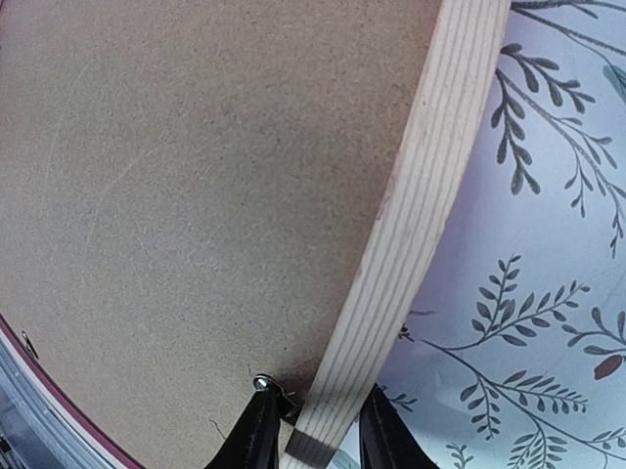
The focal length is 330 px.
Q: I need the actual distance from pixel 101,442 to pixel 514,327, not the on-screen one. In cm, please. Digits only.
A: 23.3
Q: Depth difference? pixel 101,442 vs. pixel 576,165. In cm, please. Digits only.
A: 8.7
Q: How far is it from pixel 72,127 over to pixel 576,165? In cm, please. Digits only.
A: 18.5
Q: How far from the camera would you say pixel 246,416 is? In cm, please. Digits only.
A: 7.6
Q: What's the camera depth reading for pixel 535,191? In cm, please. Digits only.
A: 7.2
